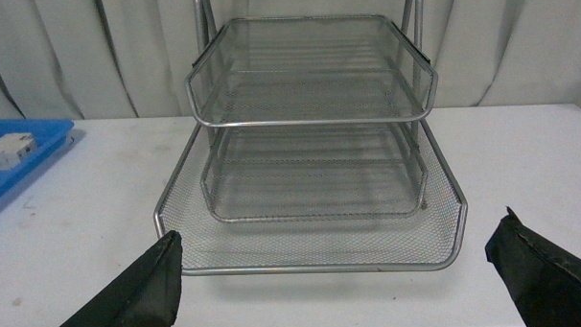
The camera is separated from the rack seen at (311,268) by 0.31 m.
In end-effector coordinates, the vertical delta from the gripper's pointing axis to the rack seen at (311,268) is 0.17 m down.
